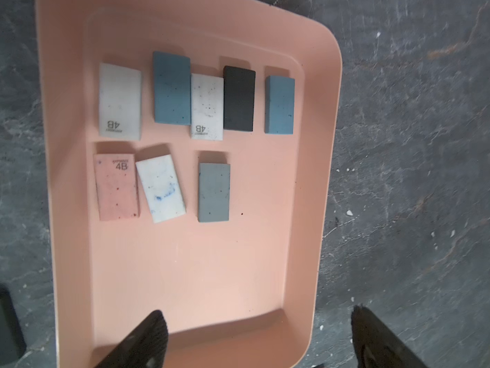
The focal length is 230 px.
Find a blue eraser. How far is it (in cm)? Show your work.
Pixel: (171, 65)
Edges: (153, 88), (190, 88)
Size in pixels = 190 − 153 = 37 px
Physical size ≈ 2.5 cm
Depth = focal length × physical size / size in pixels = 230 × 2.5 / 37 = 15.5 cm
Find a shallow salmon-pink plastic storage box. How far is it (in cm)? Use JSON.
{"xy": [229, 276], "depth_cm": 21.3}
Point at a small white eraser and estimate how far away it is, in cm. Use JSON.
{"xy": [157, 173], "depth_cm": 17.1}
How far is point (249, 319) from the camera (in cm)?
22.9
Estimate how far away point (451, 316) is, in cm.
37.9
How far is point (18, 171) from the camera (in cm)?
15.0
